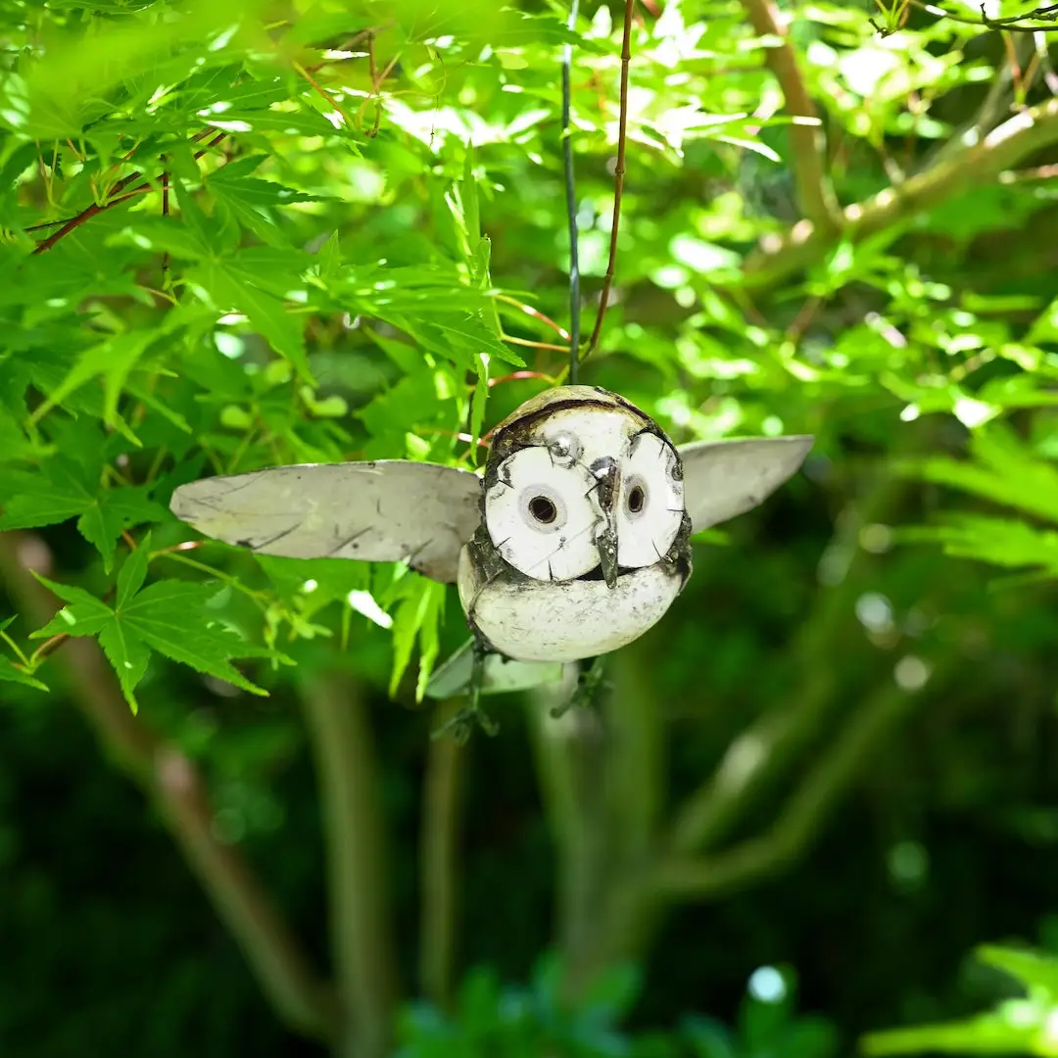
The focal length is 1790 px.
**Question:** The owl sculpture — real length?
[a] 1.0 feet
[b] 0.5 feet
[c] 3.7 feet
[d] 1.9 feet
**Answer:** [a] 1.0 feet

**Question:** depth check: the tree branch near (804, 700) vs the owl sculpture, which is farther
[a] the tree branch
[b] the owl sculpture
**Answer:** [a] the tree branch

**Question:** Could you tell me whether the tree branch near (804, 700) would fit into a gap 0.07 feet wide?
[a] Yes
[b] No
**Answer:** [b] No

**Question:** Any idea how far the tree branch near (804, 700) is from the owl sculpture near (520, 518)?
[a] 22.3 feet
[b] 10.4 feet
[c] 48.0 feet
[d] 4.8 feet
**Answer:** [d] 4.8 feet

